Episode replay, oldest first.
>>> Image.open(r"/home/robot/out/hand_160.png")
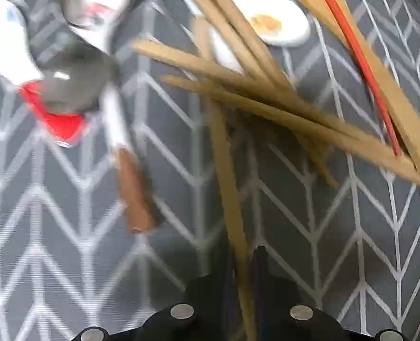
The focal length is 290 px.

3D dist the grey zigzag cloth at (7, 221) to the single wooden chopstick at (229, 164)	4.8 inches.
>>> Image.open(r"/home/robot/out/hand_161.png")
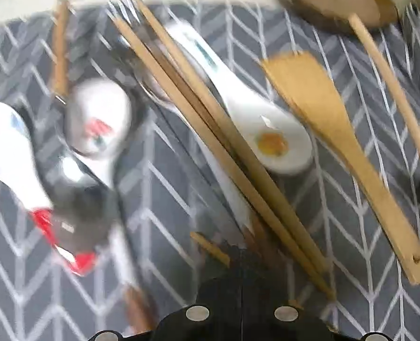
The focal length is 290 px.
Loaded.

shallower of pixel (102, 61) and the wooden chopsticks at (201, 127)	The wooden chopsticks at (201, 127).
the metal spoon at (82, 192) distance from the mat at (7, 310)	3.8 inches.
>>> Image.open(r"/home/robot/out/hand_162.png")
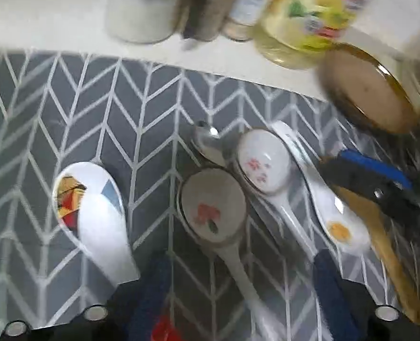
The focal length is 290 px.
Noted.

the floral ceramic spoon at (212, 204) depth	8.1 inches.
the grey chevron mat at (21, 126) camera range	7.3 inches.
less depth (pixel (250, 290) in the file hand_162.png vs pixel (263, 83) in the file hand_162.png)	Pixel (250, 290) in the file hand_162.png.
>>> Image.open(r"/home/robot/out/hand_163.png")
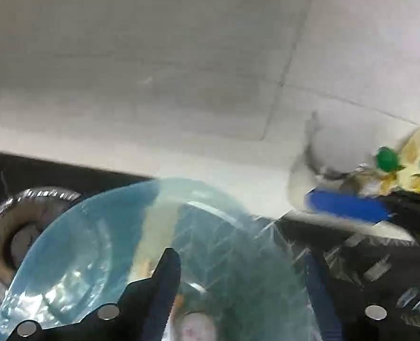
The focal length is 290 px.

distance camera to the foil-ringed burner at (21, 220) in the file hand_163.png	12.8 inches.
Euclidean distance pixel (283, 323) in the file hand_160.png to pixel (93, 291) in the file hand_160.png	3.6 inches.
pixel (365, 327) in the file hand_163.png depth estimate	2.5 inches.
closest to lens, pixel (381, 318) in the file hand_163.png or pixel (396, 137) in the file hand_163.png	Pixel (381, 318) in the file hand_163.png.
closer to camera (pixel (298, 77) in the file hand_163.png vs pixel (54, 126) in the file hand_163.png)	Pixel (298, 77) in the file hand_163.png.
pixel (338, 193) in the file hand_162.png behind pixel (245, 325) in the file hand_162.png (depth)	2.7 inches.
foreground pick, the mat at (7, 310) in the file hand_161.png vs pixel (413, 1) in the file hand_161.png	The mat at (7, 310) in the file hand_161.png.
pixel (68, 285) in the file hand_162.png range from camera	6.0 inches.
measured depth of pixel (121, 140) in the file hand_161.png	7.2 inches.
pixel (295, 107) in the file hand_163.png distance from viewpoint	16.9 inches.
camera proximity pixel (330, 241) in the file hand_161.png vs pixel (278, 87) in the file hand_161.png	Pixel (330, 241) in the file hand_161.png.
